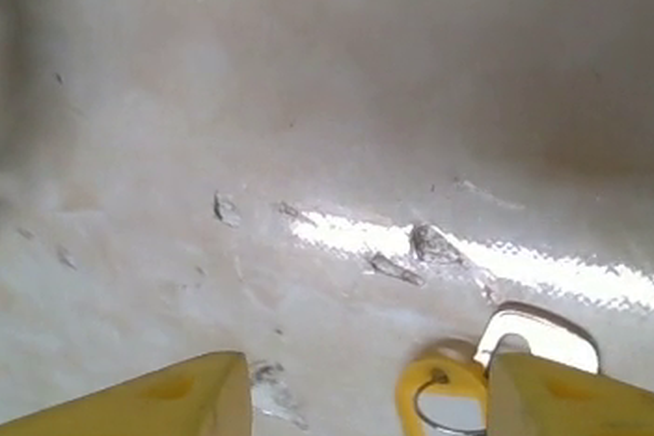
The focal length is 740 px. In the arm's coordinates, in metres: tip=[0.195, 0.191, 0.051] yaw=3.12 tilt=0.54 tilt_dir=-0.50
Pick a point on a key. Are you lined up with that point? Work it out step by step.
Key: pixel (537, 336)
Where the gripper would land: (484, 262)
Gap right in the image ≈ 0.011 m
Gap up in the image ≈ -0.012 m
Image right, in the arm's axes = (cos(yaw), sin(yaw)) = (cos(3.12), sin(3.12)) = (-1.000, 0.022)
Image up, in the arm's axes = (-sin(yaw), cos(yaw)) = (-0.022, -1.000)
Move = gap right × image right + gap up × image up = 0.011 × (-1.000, 0.022) + (-0.012) × (-0.022, -1.000) = (-0.011, 0.012) m
New position = tip + move = (0.195, 0.191) + (-0.011, 0.012) = (0.184, 0.203) m
Distance to move = √((-0.011)² + 0.012²) = 0.016 m
Lined up (within 0.02 m)? 0.016 < 0.02, so yes
